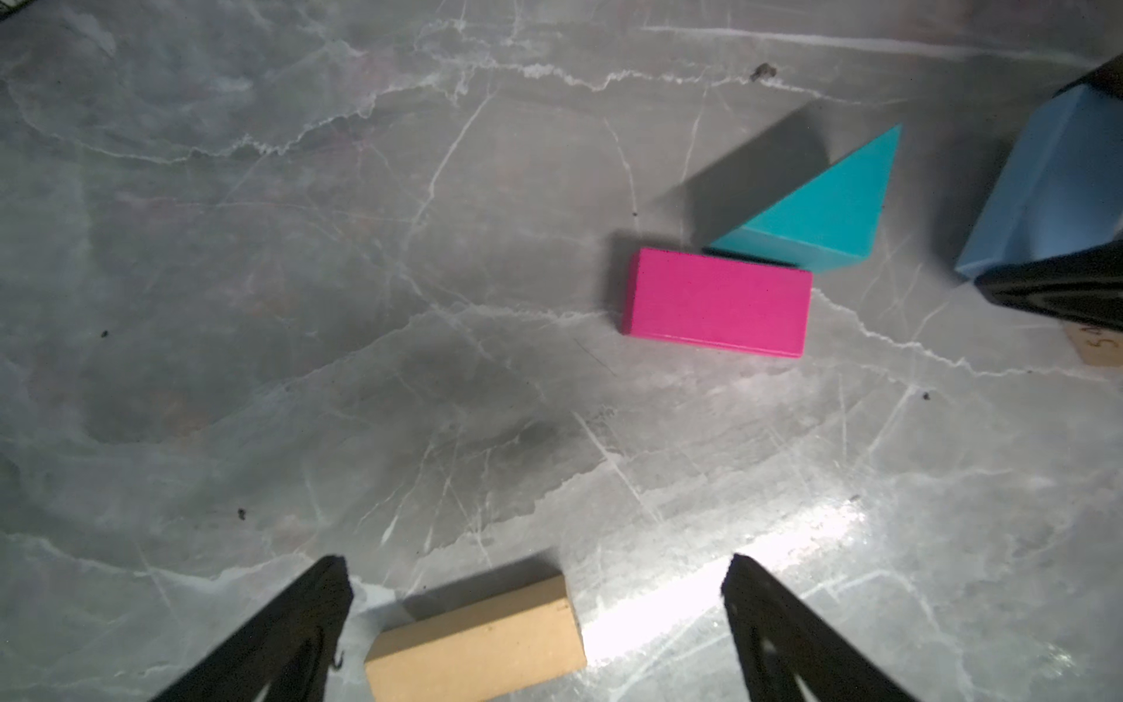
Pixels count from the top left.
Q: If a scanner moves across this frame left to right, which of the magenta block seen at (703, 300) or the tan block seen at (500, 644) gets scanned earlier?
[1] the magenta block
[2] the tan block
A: 2
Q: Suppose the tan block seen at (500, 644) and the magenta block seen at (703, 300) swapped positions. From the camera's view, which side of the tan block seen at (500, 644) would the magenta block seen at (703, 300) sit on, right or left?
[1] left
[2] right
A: 1
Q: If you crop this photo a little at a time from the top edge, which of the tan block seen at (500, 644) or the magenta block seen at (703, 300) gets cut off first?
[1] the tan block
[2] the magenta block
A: 2
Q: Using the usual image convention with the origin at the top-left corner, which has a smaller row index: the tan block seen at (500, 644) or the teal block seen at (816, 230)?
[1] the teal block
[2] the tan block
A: 1
